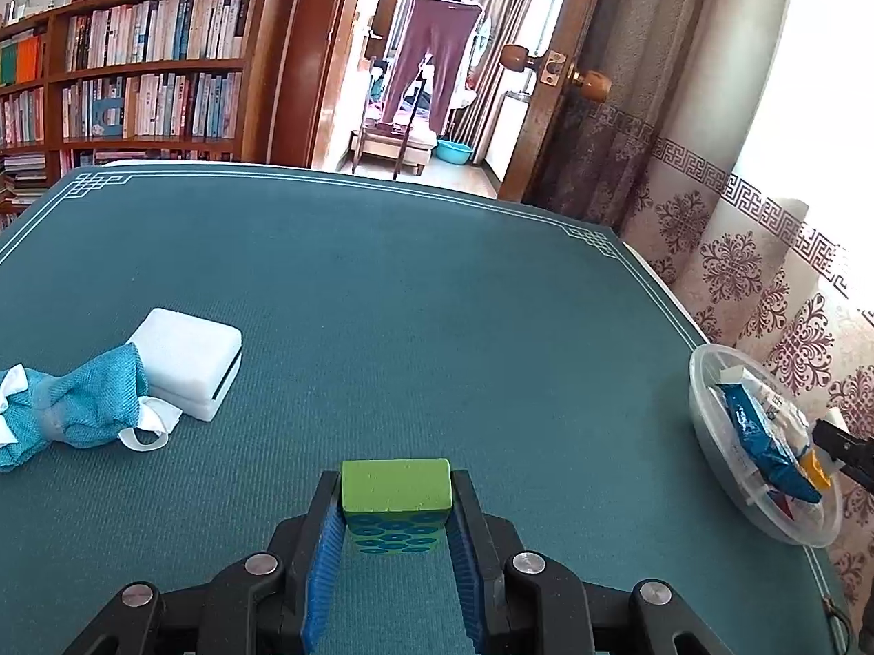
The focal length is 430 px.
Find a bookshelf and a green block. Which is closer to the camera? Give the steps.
Bookshelf: at (256, 67), depth ≈ 87.1 cm
Green block: at (375, 486), depth ≈ 10.8 cm
Comparison: 10.8 < 87.1
Closer to the camera: green block
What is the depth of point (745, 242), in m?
0.500
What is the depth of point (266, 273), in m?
0.305
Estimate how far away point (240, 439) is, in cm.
20.2
